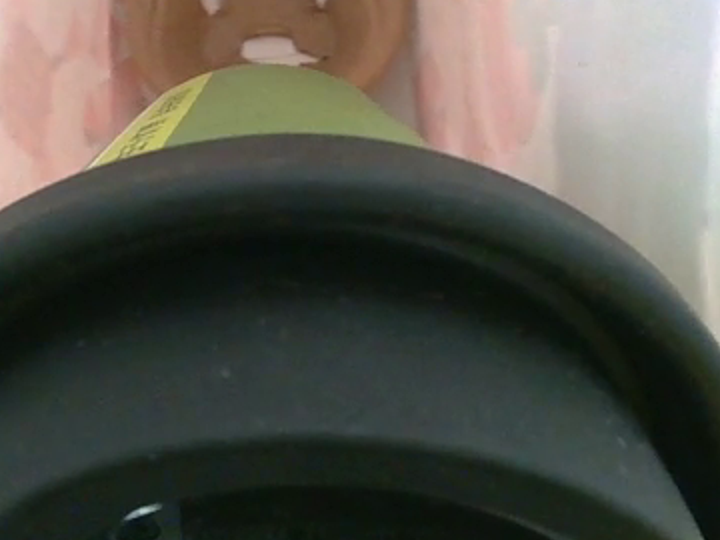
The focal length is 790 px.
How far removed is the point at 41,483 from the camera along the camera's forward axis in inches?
1.83

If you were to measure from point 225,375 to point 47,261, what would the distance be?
17 mm

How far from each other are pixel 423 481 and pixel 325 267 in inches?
0.67

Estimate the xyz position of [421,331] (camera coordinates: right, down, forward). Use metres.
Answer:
(0.004, 0.004, 0.054)

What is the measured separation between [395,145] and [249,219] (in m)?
0.01

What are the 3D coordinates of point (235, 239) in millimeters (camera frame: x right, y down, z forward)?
(-9, -2, 57)

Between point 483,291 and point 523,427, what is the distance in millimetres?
13

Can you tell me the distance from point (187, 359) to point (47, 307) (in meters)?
0.01

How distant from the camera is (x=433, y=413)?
0.05 m

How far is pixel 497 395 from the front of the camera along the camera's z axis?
52 mm

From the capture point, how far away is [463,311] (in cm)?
5.8

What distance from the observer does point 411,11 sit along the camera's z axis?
0.29m

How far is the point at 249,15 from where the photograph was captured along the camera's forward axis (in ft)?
0.97

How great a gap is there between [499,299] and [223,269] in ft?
0.07

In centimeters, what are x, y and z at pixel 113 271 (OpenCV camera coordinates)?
(-1.9, 0.0, 5.8)

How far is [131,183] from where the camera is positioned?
54 millimetres

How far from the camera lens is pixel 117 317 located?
5.5 cm

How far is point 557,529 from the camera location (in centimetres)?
5.1
